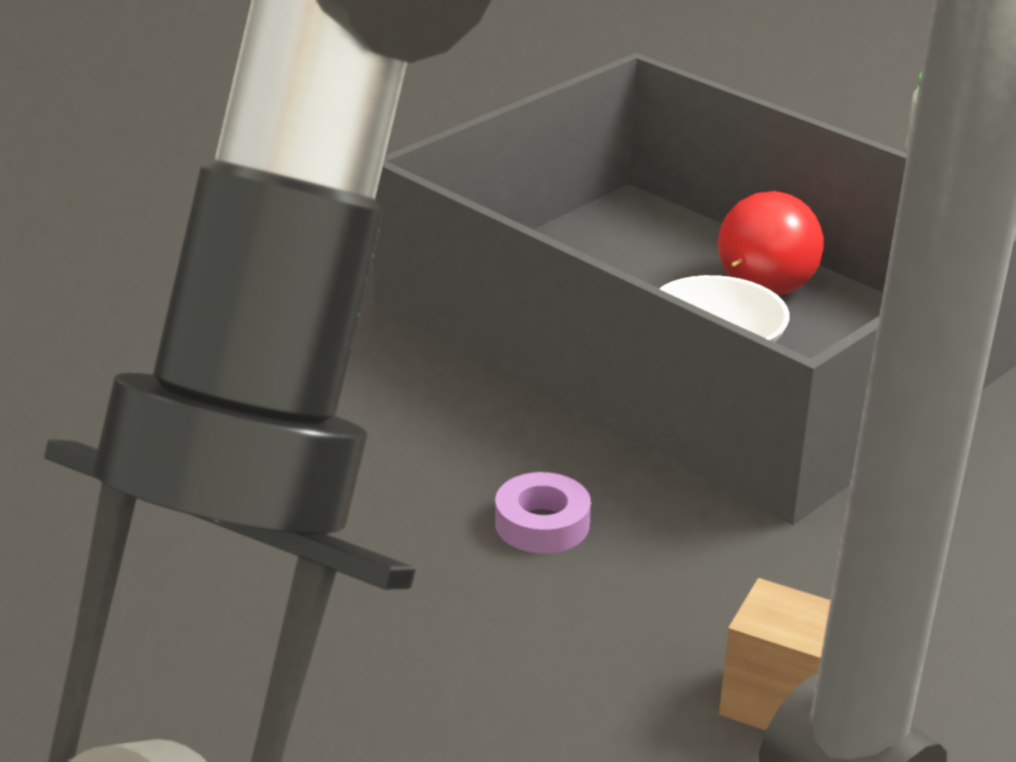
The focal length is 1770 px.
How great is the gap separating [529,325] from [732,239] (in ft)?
0.644

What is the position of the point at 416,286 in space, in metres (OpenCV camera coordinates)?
(-0.069, -0.071, 1.330)

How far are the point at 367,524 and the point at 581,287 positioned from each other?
21.8cm

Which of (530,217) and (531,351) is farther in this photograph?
(530,217)

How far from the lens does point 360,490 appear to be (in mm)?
1167

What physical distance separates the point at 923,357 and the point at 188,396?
1.026 feet

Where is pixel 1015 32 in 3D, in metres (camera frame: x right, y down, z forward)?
(0.171, -0.117, 0.596)

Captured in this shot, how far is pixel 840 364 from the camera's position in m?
1.103

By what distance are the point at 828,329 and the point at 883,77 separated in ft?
1.669

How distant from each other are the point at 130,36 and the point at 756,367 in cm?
95.6

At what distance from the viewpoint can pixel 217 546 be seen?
3.659ft

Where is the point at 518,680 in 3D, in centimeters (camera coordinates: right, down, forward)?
(0.6, 17.2, 101.7)

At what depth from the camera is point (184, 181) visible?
154.3cm

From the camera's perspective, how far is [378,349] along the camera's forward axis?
1315 mm

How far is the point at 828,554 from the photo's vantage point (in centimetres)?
111.9

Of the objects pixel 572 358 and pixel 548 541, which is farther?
pixel 572 358

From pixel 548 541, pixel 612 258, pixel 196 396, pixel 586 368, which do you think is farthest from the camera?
pixel 612 258

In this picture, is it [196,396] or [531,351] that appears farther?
[531,351]

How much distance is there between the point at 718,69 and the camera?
69.70 inches

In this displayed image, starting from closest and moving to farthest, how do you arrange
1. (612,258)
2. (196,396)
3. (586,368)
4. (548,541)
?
(196,396), (548,541), (586,368), (612,258)

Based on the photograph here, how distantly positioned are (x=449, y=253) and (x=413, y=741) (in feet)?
1.400

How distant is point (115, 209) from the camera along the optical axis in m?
1.496

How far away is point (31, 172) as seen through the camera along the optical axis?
1.553 meters
